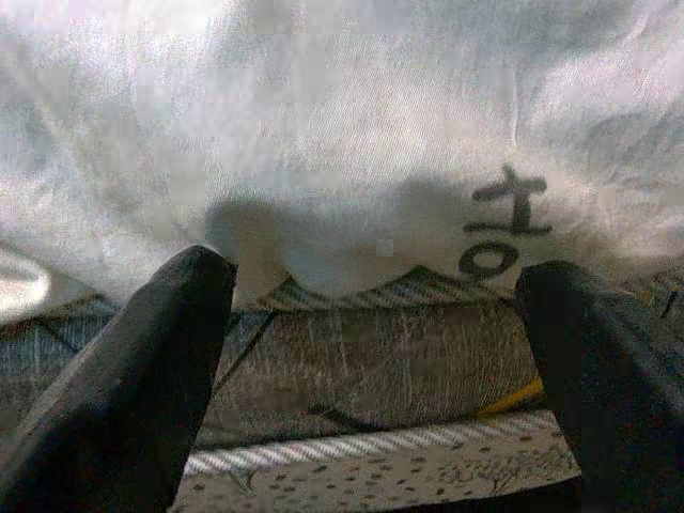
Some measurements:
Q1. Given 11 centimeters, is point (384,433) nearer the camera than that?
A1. Nope

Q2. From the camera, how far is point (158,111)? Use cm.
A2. 7.9 centimeters

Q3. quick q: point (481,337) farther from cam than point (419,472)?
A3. Nope

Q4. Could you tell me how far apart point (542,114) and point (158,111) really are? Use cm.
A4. 7.0 centimeters

